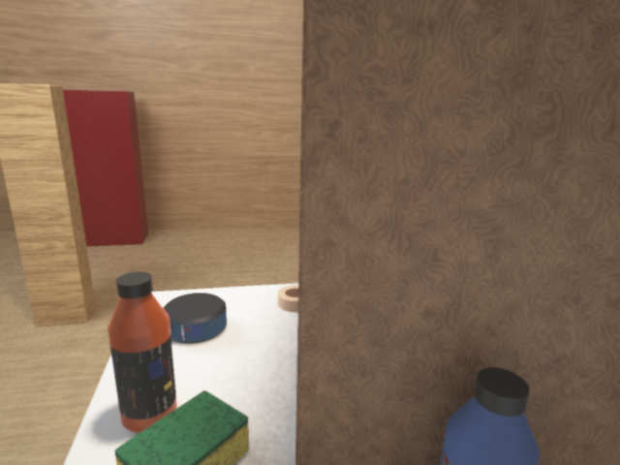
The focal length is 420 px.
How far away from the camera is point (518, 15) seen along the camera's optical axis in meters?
0.234

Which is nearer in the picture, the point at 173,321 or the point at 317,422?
the point at 317,422

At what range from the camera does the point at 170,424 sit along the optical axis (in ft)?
1.180

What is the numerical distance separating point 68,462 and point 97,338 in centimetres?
174.2

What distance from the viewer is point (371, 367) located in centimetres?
31.6

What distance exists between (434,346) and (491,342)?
0.129 feet

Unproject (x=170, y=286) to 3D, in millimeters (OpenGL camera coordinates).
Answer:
(-815, -313, -2436)

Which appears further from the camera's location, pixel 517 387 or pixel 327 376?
pixel 327 376

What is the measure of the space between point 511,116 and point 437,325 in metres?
0.147

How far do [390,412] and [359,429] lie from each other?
0.100 ft

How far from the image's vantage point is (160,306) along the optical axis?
0.393 m

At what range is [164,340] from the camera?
0.388 m

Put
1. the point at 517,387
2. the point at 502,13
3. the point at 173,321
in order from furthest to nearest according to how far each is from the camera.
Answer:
the point at 173,321, the point at 517,387, the point at 502,13

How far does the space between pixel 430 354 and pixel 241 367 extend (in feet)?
0.870

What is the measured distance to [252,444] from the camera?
15.34 inches

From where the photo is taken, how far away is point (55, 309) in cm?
197.7

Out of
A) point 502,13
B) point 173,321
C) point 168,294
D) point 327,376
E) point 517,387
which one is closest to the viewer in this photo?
point 502,13

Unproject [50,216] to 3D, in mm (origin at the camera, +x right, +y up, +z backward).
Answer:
(-1142, 70, -1844)

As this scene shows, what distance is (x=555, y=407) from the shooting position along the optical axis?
0.307m

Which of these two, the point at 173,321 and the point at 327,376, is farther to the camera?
the point at 173,321

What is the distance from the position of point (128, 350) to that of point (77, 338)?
71.52 inches

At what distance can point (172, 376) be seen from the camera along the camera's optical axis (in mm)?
411

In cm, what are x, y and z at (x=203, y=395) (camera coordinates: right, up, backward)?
(-10.0, -15.4, -39.5)
